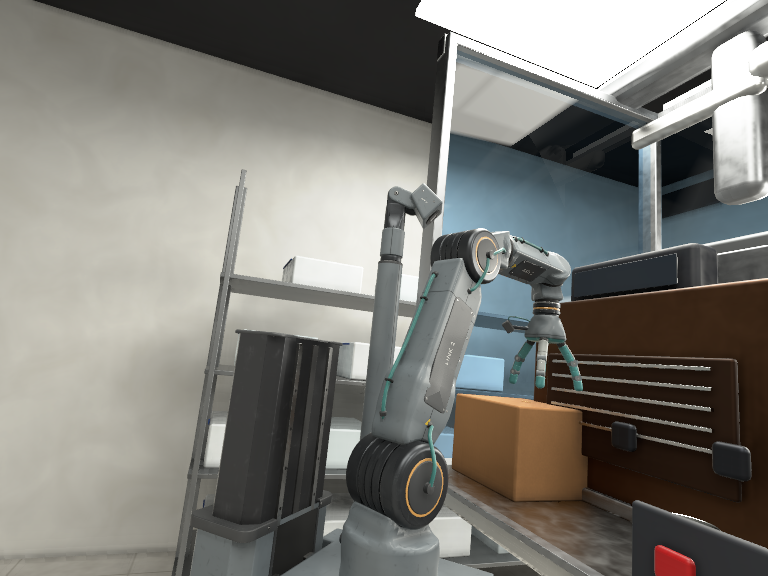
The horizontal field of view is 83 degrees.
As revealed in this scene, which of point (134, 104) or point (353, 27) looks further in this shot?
point (134, 104)

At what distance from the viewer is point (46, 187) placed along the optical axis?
2581mm

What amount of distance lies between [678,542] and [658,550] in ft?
0.109

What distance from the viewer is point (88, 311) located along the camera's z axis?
258.1cm

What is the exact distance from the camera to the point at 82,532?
8.021 feet

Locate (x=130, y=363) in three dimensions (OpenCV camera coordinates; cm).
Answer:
(-153.2, 45.6, 262.6)

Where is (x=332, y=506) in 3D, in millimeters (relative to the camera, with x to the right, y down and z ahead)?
(-280, 1189, 2364)

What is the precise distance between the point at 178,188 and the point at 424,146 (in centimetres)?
188.3

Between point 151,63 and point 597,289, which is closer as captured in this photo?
point 597,289

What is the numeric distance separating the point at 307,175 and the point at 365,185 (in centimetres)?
44.4

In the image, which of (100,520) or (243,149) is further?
(243,149)

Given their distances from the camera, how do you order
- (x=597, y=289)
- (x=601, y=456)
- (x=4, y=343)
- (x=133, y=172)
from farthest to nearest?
(x=133, y=172) → (x=4, y=343) → (x=597, y=289) → (x=601, y=456)

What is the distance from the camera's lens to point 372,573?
0.577 m

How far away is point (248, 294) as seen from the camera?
262.6 centimetres

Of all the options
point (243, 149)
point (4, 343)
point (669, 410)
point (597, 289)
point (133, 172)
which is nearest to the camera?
point (669, 410)

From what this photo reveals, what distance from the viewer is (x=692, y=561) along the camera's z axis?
2.073ft

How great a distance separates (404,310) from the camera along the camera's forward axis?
2.639 m

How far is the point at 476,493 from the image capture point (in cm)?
125.2

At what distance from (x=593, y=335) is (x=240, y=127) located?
8.777 feet

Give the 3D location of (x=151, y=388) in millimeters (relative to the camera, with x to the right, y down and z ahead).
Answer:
(-1418, 613, 2649)

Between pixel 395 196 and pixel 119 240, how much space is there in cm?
242.6

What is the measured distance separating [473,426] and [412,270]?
2.032 m

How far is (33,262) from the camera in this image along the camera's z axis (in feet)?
8.248
